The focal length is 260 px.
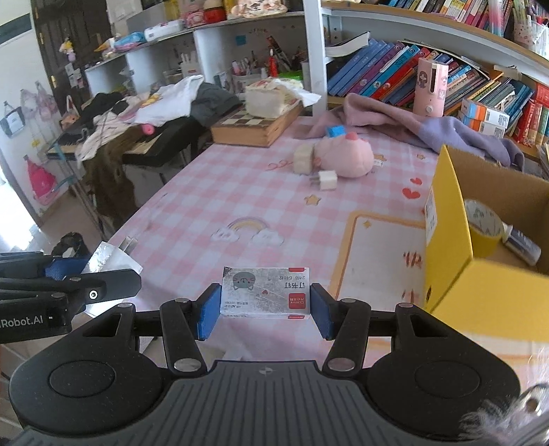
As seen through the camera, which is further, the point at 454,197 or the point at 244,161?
the point at 244,161

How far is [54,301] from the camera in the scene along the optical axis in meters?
0.081

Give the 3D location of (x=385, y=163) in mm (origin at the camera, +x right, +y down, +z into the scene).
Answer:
(224, -121, 488)

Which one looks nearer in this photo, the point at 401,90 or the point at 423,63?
the point at 423,63

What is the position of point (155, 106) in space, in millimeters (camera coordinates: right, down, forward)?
(-351, -350, 671)

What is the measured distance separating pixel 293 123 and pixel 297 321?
0.534m

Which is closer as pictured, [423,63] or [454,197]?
[454,197]

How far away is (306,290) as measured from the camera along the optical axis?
0.451 ft

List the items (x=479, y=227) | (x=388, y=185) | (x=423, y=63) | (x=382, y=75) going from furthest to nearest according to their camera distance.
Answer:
(x=382, y=75) > (x=423, y=63) > (x=388, y=185) > (x=479, y=227)

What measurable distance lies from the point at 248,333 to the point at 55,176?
2.527 metres

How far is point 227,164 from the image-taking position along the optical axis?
20.80 inches

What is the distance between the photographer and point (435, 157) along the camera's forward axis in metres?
0.499

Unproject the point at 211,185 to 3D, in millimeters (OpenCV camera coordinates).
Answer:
(-117, -71, 478)

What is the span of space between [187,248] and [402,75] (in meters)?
0.681

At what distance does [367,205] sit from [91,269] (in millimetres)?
378

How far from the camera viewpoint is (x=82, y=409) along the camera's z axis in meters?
0.032

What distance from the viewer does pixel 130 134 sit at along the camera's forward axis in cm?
66.5

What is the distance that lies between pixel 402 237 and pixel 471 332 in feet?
0.553

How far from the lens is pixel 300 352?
252mm

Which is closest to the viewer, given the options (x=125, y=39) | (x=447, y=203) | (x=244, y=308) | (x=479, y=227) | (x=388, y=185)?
(x=244, y=308)

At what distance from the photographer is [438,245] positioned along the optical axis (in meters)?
0.264

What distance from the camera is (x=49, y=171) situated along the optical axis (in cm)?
168.4

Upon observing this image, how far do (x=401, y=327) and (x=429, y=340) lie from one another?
12 mm
